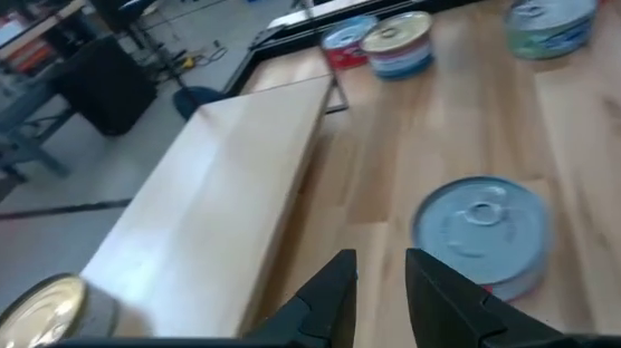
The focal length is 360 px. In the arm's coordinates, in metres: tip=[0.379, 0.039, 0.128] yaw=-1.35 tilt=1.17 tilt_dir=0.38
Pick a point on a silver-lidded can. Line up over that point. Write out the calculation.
Silver-lidded can: at (484, 232)
Spot straight below the gripper: below the image
Error right in the image ≈ 0.039 m
Error up in the image ≈ 0.088 m
Image right, in the arm's axes = (cos(yaw), sin(yaw)) = (cos(-1.35), sin(-1.35)) = (0.219, -0.976)
Image up, in the arm's axes = (-sin(yaw), cos(yaw)) = (0.976, 0.219)
Move = error right × image right + error up × image up = 0.039 × (0.219, -0.976) + 0.088 × (0.976, 0.219) = (0.094, -0.019) m
Goal = tip + move = (0.379, 0.039) + (0.094, -0.019) = (0.473, 0.020) m
Distance to move = √(0.094² + (-0.019)²) = 0.096 m
Already lined up (within 0.02 m)? 0.096 ≥ 0.02, so no
